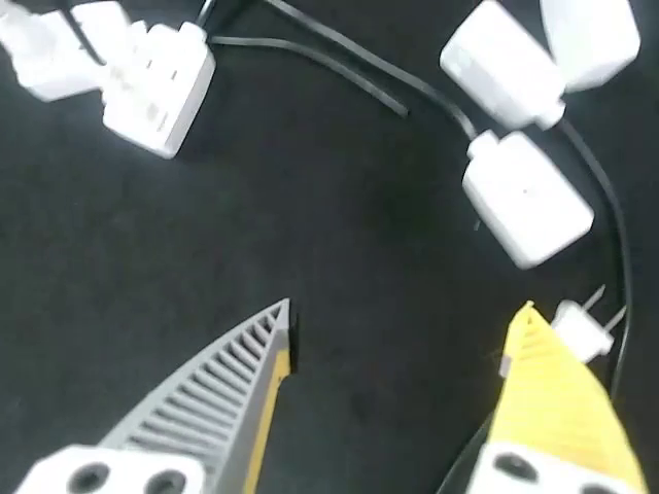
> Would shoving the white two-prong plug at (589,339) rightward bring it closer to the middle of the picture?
No.
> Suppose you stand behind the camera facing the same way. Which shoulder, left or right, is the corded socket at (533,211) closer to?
Right.
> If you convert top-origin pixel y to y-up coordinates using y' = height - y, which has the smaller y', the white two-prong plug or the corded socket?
The white two-prong plug.
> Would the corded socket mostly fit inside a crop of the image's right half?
Yes.
